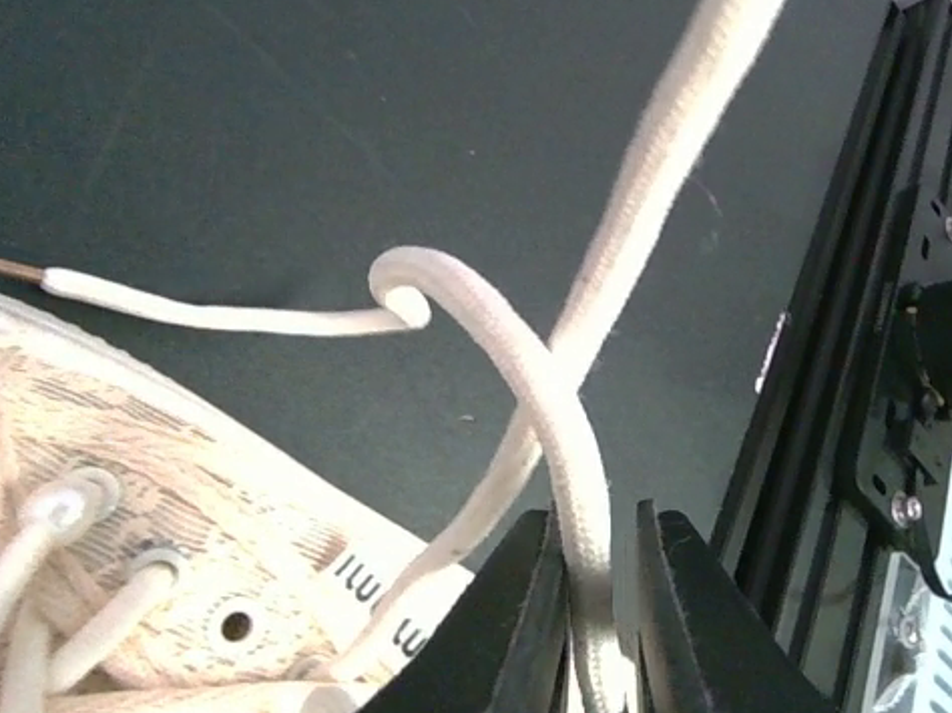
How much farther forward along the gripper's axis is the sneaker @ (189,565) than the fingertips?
About 2.0 centimeters, forward only.
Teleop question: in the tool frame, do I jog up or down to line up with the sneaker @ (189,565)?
Move down.
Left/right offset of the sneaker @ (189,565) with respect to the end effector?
6.6 centimeters to the left, approximately.
